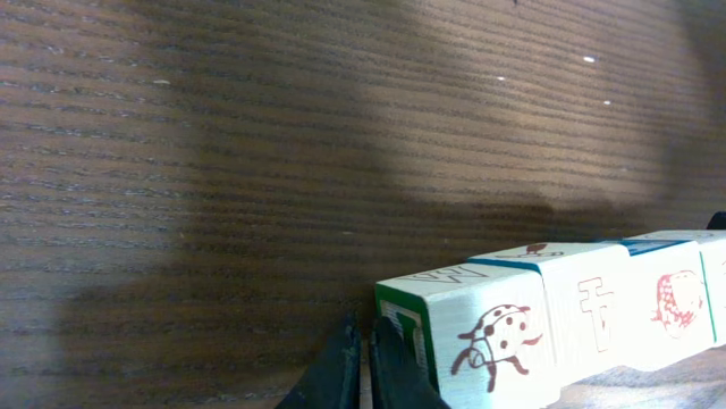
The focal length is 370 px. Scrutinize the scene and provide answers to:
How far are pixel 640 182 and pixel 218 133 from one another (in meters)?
0.151

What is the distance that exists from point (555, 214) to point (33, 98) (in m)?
0.144

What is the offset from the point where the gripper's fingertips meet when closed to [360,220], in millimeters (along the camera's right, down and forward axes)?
(-1, -30, 4)

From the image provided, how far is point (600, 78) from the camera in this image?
0.137 m

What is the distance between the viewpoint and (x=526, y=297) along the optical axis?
80 mm

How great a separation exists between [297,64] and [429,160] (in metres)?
0.045

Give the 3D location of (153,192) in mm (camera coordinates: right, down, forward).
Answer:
(-48, -3, 82)

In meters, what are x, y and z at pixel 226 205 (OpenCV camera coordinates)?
(-0.033, 0.000, 0.088)

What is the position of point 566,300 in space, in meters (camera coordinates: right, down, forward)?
(0.045, 0.021, 0.082)

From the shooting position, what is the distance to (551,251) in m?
0.096

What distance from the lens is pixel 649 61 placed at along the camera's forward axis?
0.148 metres

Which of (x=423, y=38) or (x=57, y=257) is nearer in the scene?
(x=57, y=257)

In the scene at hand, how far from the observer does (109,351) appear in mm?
77

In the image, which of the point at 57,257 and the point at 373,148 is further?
the point at 373,148

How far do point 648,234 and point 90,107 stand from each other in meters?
0.168

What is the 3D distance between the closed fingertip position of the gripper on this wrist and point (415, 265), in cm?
2.4

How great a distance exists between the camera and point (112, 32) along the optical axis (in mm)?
82

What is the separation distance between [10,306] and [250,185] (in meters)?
0.052

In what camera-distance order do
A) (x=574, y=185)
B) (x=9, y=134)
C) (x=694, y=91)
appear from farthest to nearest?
(x=694, y=91) > (x=574, y=185) > (x=9, y=134)

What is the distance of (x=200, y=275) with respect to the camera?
0.085m

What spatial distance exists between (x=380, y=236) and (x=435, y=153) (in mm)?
30

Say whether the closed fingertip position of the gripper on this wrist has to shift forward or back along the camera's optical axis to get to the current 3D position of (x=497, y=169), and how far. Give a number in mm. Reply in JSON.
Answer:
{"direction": "forward", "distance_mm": 22}

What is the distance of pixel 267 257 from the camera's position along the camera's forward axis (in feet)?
0.296

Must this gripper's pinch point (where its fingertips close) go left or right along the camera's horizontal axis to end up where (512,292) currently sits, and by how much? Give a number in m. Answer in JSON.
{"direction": "right", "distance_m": 0.032}

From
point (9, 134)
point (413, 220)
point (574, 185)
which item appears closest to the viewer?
point (9, 134)

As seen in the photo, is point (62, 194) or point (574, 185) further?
point (574, 185)

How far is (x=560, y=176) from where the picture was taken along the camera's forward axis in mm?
126
